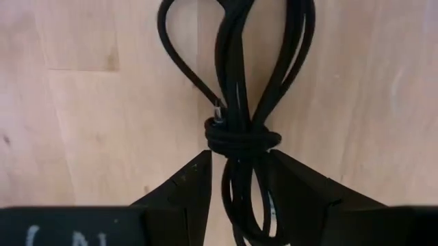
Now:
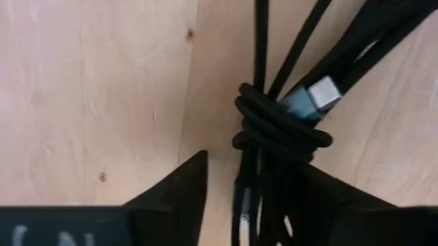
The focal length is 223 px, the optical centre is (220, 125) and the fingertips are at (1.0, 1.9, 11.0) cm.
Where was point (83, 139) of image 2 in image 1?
[131, 165]
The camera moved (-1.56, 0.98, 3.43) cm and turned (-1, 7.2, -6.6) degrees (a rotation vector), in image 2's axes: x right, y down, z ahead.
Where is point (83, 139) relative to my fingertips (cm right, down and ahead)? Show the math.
Same point in image 1: (131, 165)
Lens distortion: small
Without the rotation = (131, 165) rotated by (1, -7.2, 6.6) degrees = (93, 151)
Parallax in y = 151 - 139 = 12 px
Pixels from centre = 151 - 125 = 26 px
Depth = (focal length * move down - pixels from centre * move ahead) / parallax = (223 * 0.98 - 26 * 3.43) / 12 = (218.54 - 89.18) / 12 = 129.36 / 12 = 10.8 cm
Right of the camera = (x - centre x) * depth / focal length = (83 - 220) * 10.8 / 223 = -6.6 cm
Down from the camera = (y - centre y) * depth / focal length = (139 - 125) * 10.8 / 223 = 0.7 cm
From the fingertips = (right, down, depth) - fingertips = (-6.6, 0.7, 10.8) - (1.0, 1.9, 11.0) = (-7.6, -1.2, -0.2) cm
Is that point where the fingertips would close? no
